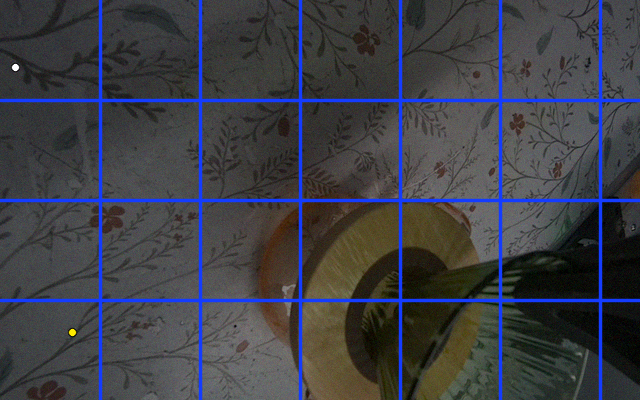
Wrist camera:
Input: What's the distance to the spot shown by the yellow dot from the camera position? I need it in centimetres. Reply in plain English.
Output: From the viewpoint of this photo, the spot shown by the yellow dot is 20.2 centimetres away.
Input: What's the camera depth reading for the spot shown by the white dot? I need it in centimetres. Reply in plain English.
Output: From the viewpoint of this photo, the spot shown by the white dot is 18.8 centimetres away.
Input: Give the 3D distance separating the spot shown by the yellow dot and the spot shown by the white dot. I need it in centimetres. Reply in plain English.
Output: The distance of the spot shown by the yellow dot from the spot shown by the white dot is about 11.7 centimetres.
